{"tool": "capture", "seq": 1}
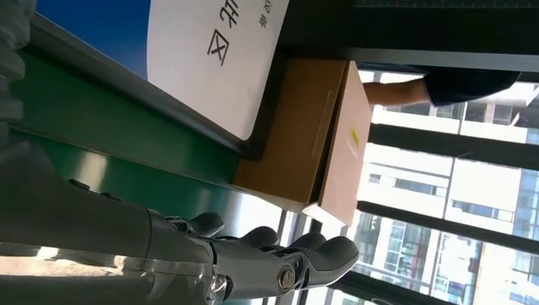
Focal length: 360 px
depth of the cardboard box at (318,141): 0.5 m.
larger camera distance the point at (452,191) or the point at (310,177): The point at (452,191).
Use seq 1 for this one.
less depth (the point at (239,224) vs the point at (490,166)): The point at (239,224).
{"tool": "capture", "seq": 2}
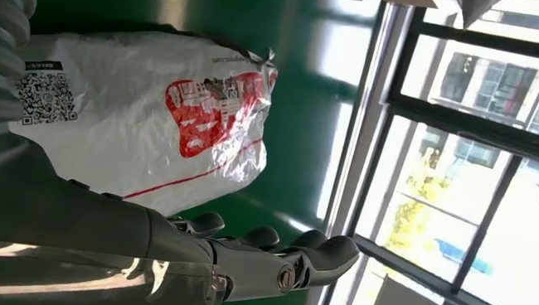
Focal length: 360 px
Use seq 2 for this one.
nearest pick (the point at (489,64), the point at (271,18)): The point at (271,18).
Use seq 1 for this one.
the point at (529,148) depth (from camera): 2.7 m.
